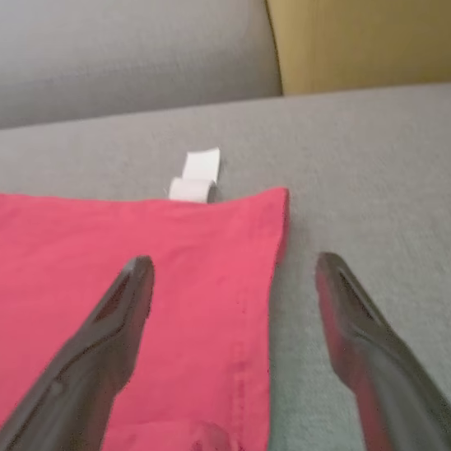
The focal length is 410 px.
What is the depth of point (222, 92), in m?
0.501
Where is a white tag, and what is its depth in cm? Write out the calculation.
Pixel: (189, 191)
Endpoints: (169, 187), (209, 191)
Size in the image = √((209 - 169)² + (191 - 187)²) = 40 px
Actual size ≈ 2.7 cm
Depth = focal length × actual size / size in the image = 410 × 2.7 / 40 = 27.7 cm
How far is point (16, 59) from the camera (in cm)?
49.6
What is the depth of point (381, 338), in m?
0.079
